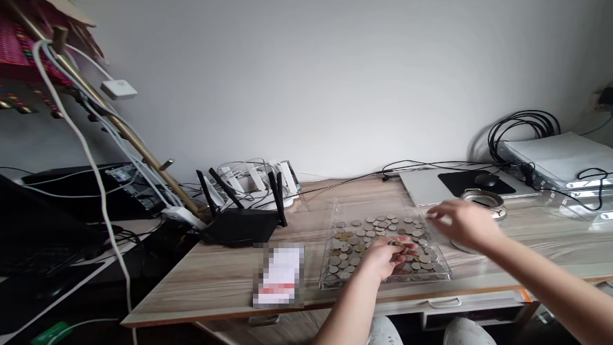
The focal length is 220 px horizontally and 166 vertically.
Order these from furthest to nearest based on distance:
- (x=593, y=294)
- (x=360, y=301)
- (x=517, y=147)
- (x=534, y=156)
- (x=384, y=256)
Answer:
(x=517, y=147) > (x=534, y=156) > (x=384, y=256) > (x=360, y=301) > (x=593, y=294)

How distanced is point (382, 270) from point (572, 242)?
0.456 m

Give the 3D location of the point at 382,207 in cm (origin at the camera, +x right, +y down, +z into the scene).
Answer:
(23.0, 14.1, 61.5)

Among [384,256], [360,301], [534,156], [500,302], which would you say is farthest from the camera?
[534,156]

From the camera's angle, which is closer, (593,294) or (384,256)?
(593,294)

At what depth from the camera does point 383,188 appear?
28.60 inches

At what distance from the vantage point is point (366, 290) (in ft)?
1.062

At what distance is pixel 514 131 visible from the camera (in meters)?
0.672

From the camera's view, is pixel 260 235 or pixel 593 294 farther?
pixel 260 235

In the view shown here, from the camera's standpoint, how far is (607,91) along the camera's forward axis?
0.490 meters

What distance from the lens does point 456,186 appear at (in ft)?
1.923

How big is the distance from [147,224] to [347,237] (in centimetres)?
83.8

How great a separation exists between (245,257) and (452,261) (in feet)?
1.574

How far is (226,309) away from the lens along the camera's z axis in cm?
44.9

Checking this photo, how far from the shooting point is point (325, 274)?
439 millimetres

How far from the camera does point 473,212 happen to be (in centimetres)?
27.2

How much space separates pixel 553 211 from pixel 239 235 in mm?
879

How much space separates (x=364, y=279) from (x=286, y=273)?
19.0 centimetres

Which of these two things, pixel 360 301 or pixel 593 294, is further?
pixel 360 301

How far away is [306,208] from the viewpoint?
0.822m

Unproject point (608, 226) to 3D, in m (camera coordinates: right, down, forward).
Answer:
(0.749, 0.182, 0.362)

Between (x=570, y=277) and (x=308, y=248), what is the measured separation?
47.1 cm

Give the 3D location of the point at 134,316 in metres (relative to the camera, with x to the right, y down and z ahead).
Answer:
(-0.315, 0.368, 0.512)
